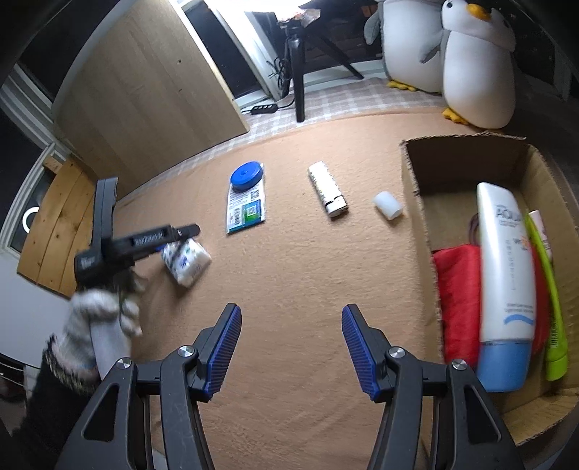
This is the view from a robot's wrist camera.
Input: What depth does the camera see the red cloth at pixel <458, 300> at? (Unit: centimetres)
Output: roughly 12 centimetres
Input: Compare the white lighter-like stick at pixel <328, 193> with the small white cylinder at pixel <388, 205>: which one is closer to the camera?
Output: the small white cylinder
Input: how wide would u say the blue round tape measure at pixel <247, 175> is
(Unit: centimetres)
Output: roughly 5 centimetres
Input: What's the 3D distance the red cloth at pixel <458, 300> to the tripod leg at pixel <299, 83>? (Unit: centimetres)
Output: roughly 38 centimetres
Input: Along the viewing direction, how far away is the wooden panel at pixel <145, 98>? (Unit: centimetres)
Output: roughly 32 centimetres
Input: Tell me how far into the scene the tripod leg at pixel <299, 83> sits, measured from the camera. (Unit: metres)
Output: roughly 0.31 metres
